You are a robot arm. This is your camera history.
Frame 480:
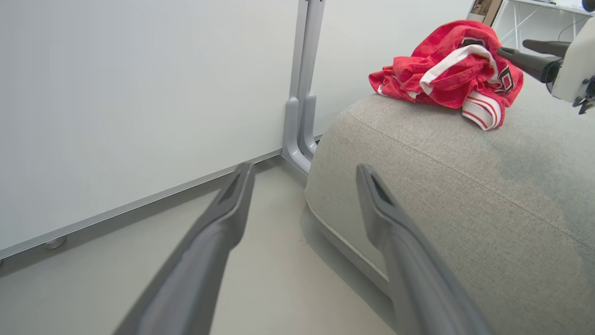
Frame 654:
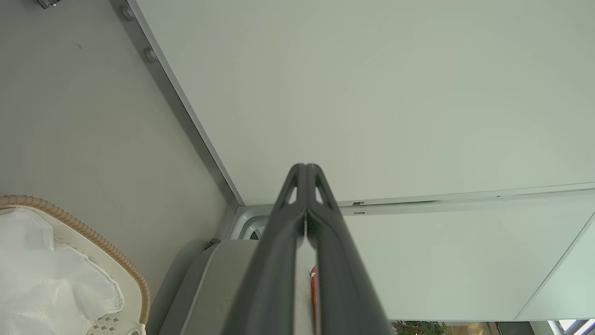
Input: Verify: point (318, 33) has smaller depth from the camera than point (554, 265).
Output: Yes
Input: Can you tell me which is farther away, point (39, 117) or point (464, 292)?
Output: point (464, 292)
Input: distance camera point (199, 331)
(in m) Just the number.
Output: 0.547
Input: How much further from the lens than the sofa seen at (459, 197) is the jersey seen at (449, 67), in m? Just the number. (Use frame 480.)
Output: 0.052
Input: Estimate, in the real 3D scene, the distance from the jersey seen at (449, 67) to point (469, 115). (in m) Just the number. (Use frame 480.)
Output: 0.085
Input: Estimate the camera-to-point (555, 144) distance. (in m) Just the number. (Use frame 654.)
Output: 0.679
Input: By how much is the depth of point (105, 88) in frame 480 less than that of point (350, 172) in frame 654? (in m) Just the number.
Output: 0.377
